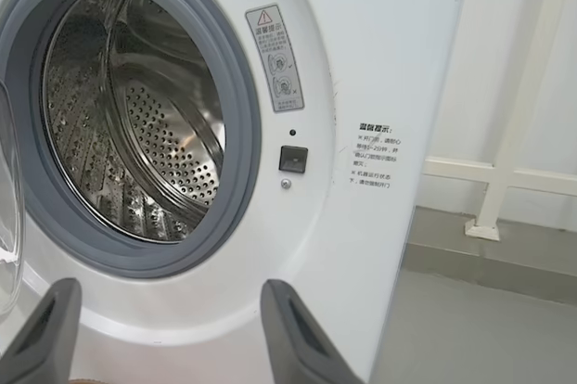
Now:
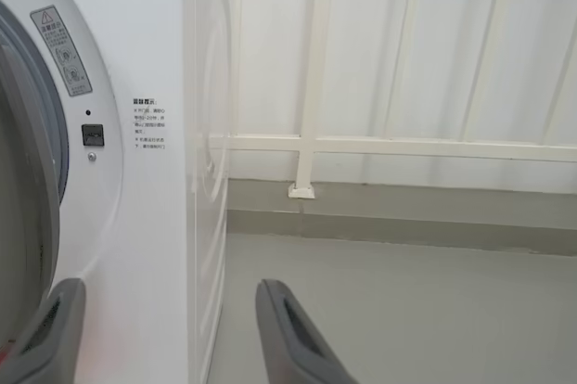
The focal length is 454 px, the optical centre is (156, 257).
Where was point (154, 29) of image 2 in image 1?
[410, 39]
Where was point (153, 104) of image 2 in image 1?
[386, 132]
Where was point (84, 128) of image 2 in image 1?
[284, 150]
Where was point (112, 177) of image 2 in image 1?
[308, 210]
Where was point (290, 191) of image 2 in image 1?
[468, 228]
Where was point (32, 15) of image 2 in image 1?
[248, 14]
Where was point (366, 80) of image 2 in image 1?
out of view
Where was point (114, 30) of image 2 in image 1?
[354, 37]
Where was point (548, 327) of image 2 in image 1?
out of view
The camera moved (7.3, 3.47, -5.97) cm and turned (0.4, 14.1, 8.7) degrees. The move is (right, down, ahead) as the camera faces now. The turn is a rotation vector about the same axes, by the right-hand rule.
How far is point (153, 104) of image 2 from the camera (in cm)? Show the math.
Same point in image 1: (386, 132)
Lens distortion: small
Corrected for the turn = (386, 132) rotated by (-0.4, -14.1, -8.7) degrees = (240, 123)
Parallax in x = 240 - 153 = 87 px
Pixels from centre = 240 - 156 = 84 px
Depth = (focal length × move right - pixels from centre × move ahead) / parallax = (454 × 7.3 - 84 × (-5.97)) / 87 = (3314.2 - (-501.48)) / 87 = 3815.68 / 87 = 43.9 cm
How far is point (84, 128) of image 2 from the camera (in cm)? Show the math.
Same point in image 1: (284, 150)
Lens distortion: small
Corrected for the turn = (284, 150) rotated by (-0.4, -14.1, -8.7) degrees = (153, 148)
Parallax in x = 153 - 84 = 69 px
Pixels from centre = 153 - 156 = -3 px
Depth = (focal length × move right - pixels from centre × move ahead) / parallax = (454 × 7.3 - (-3) × (-5.97)) / 69 = (3314.2 - 17.91) / 69 = 3296.29 / 69 = 47.8 cm
